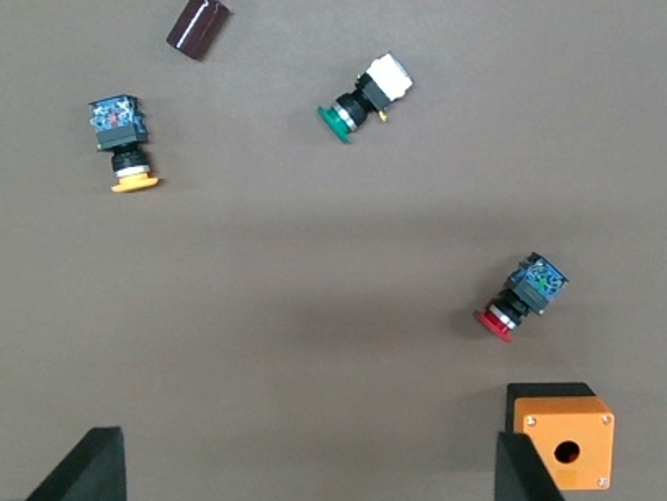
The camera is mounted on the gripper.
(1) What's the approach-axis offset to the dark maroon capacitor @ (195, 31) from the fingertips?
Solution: 0.376 meters
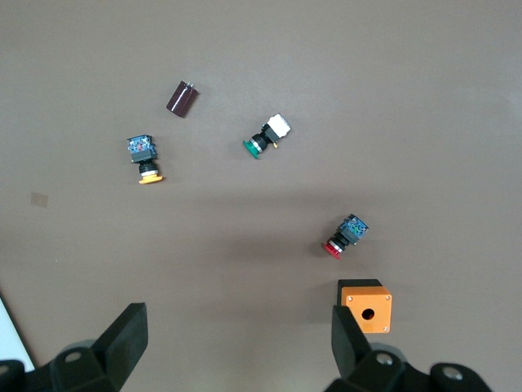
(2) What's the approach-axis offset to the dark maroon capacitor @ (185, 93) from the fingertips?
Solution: 0.369 meters
